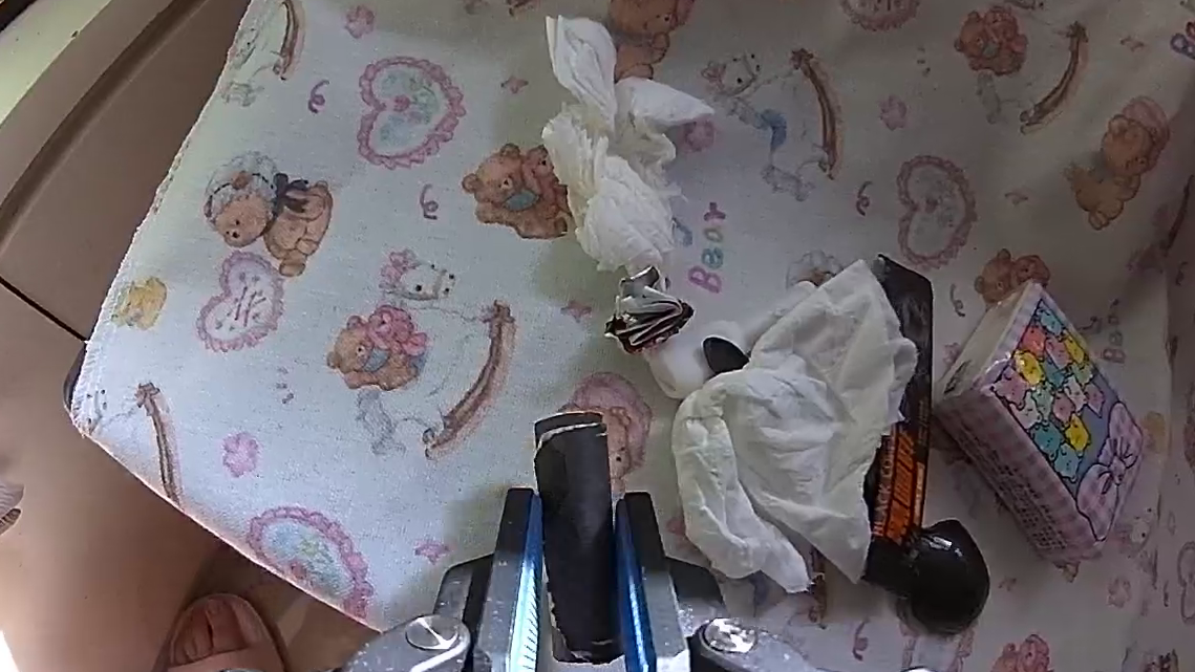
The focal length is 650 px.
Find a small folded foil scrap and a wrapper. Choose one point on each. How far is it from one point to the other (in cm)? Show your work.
Small folded foil scrap: pixel (647, 317), depth ~ 15.4 cm
Wrapper: pixel (575, 537), depth ~ 11.8 cm
Difference in the image plane ~ 4.6 cm
Depth difference = 15.4 - 11.8 = 3.6 cm
Straight-line distance = sqrt(difference in the image plane**2 + depth difference**2) = sqrt(4.6**2 + 3.6**2) = 5.8 cm
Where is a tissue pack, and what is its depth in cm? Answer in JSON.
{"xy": [1041, 427], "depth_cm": 14.2}
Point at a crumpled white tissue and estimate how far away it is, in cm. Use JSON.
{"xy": [784, 442], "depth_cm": 13.9}
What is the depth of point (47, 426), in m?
0.230
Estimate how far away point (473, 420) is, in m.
0.154
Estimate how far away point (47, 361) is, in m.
0.218
